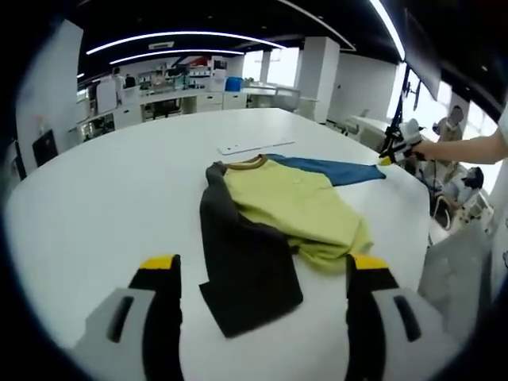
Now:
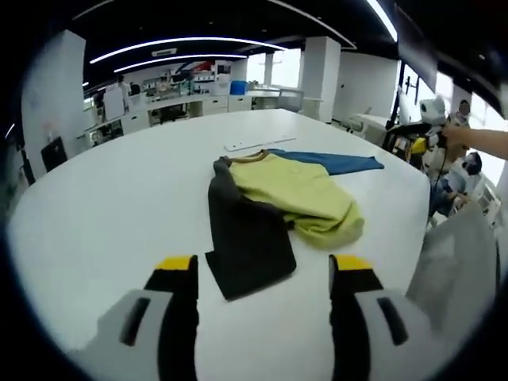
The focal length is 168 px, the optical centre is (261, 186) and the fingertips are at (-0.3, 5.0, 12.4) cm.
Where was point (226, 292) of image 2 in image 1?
[225, 329]
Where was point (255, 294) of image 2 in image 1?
[258, 331]
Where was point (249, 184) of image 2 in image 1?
[247, 198]
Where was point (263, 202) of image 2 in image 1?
[262, 222]
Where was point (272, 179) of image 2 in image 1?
[272, 191]
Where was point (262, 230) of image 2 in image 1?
[263, 257]
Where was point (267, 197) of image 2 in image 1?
[267, 214]
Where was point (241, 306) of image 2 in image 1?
[242, 343]
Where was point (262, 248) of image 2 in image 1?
[264, 278]
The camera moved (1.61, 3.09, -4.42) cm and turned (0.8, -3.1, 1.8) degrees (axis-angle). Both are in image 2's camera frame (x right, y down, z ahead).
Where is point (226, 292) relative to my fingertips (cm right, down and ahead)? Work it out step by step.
In image 1: (225, 329)
Lens distortion: too large to triangulate
Estimated depth ≈ 18.0 cm
Right of the camera ≈ -4.5 cm
Down from the camera ≈ 13.6 cm
Offset = (right, down, depth) - fingertips = (-4.5, 13.6, 18.0) - (-0.3, 5.0, 12.4) = (-4.2, 8.6, 5.6) cm
If I closed now, would that point be between the fingertips? no
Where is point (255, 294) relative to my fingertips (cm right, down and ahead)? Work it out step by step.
In image 1: (258, 331)
Lens distortion: too large to triangulate
Estimated depth ≈ 18.2 cm
Right of the camera ≈ -0.7 cm
Down from the camera ≈ 13.9 cm
Offset = (right, down, depth) - fingertips = (-0.7, 13.9, 18.2) - (-0.3, 5.0, 12.4) = (-0.4, 8.9, 5.8) cm
If I closed now, would that point be between the fingertips? no
